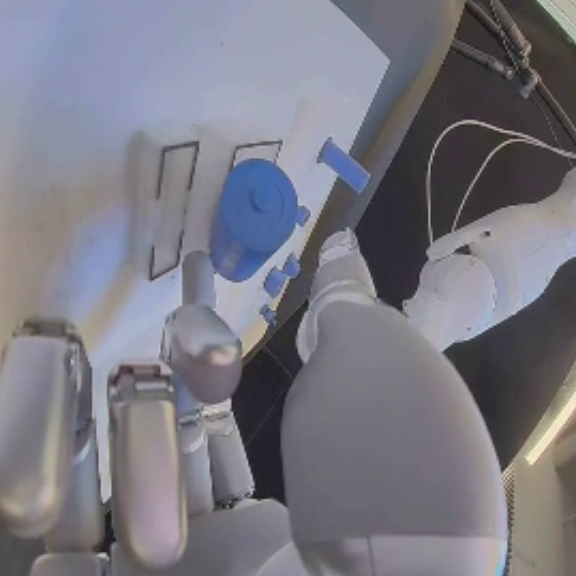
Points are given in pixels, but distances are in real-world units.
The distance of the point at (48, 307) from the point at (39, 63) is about 3 in.
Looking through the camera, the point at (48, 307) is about 4 in away.
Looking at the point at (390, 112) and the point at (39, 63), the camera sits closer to the point at (39, 63).
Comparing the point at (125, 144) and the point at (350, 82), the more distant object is the point at (350, 82).
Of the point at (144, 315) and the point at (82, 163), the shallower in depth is the point at (82, 163).
